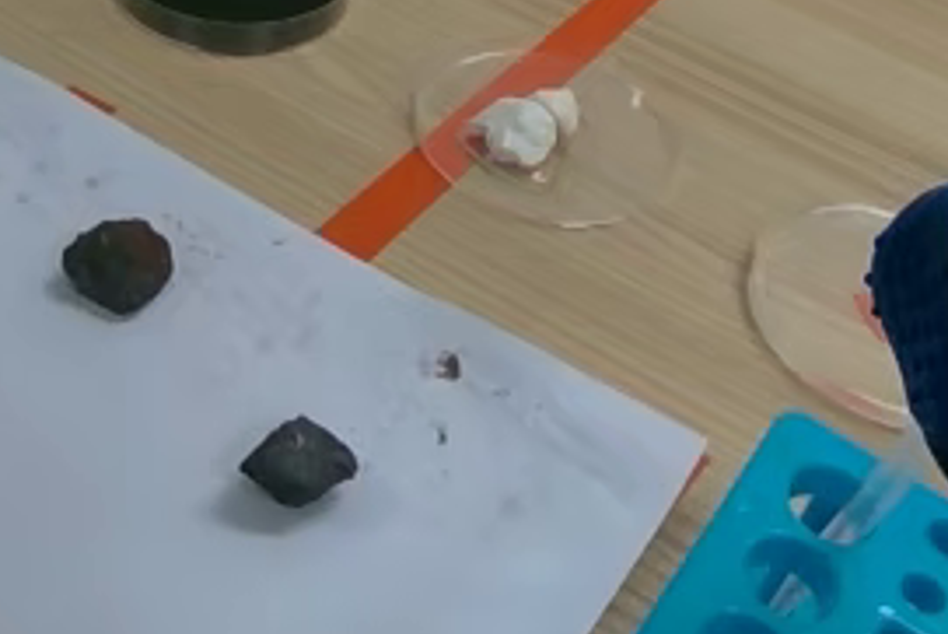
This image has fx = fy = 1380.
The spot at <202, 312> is 0.0 cm above the table.
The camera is 29.4 cm above the table.
